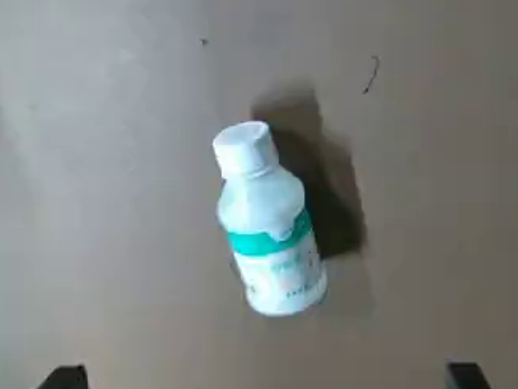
In the gripper frame, the vertical correction needed to align with the disinfectant at (268,222) is 3 millimetres up.
To bring the tool in line with the disinfectant at (268,222), nudge it left.
Along the gripper's pointing direction, the disinfectant at (268,222) lies ahead of the fingertips by 151 millimetres.
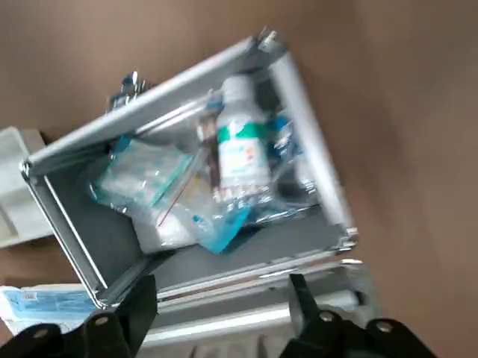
In the gripper frame, the vertical correction needed to align with the disinfectant at (239,145) is 73 millimetres up.
Along the gripper's pointing direction, the disinfectant at (239,145) lies ahead of the fingertips by 99 millimetres.
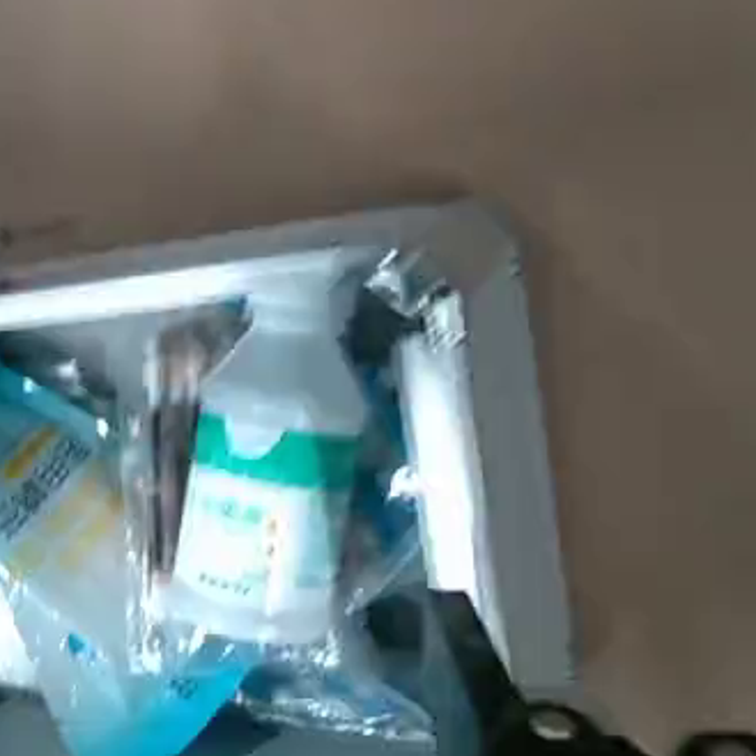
Along the gripper's pointing direction, the disinfectant at (263,497) lies ahead of the fingertips by 67 millimetres.
